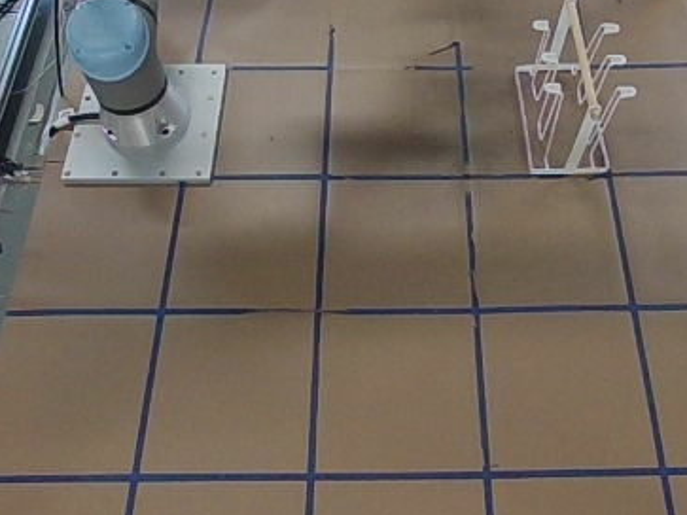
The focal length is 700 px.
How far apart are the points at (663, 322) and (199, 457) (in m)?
0.697
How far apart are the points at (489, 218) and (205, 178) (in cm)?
48.0
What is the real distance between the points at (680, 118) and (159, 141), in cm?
90.5
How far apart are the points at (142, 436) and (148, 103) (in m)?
0.511
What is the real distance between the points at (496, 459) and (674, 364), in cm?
29.8
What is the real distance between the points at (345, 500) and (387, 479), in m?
0.061
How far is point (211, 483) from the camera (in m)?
0.941
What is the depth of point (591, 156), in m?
1.186
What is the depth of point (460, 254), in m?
1.109
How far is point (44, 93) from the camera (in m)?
2.275
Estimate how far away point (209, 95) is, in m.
1.253
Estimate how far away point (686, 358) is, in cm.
101.8
